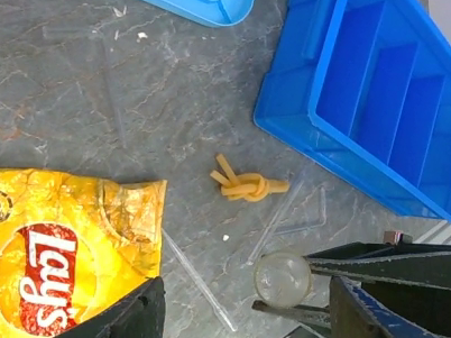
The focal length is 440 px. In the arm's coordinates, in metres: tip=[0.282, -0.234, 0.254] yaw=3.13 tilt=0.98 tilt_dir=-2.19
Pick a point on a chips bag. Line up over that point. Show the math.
Chips bag: pixel (3, 258)
Where the gripper would land: (43, 227)
Error right in the picture ≈ -0.029 m
Error up in the picture ≈ -0.019 m
Picture right, in the arm's axes = (cos(yaw), sin(yaw)) = (cos(3.13), sin(3.13)) = (-1.000, 0.012)
Picture up, in the arm's axes = (-sin(yaw), cos(yaw)) = (-0.012, -1.000)
Move = error right × picture right + error up × picture up = -0.029 × (-1.000, 0.012) + (-0.019) × (-0.012, -1.000) = (0.029, 0.019) m
Goal = tip + move = (0.282, -0.234) + (0.029, 0.019) = (0.311, -0.215) m
Distance to move = √(0.029² + 0.019²) = 0.035 m
Lined up before the move (within 0.02 m)? 0.035 ≥ 0.02, so no
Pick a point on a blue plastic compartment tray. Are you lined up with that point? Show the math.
Blue plastic compartment tray: pixel (348, 107)
Where the gripper would land: (43, 227)
Error right in the picture ≈ 0.308 m
Error up in the picture ≈ 0.112 m
Picture right, in the arm's axes = (cos(yaw), sin(yaw)) = (cos(3.13), sin(3.13)) = (-1.000, 0.012)
Picture up, in the arm's axes = (-sin(yaw), cos(yaw)) = (-0.012, -1.000)
Move = error right × picture right + error up × picture up = 0.308 × (-1.000, 0.012) + 0.112 × (-0.012, -1.000) = (-0.309, -0.108) m
Goal = tip + move = (0.282, -0.234) + (-0.309, -0.108) = (-0.027, -0.342) m
Distance to move = √((-0.309)² + (-0.108)²) = 0.327 m
Lined up (within 0.02 m)? 0.327 ≥ 0.02, so no
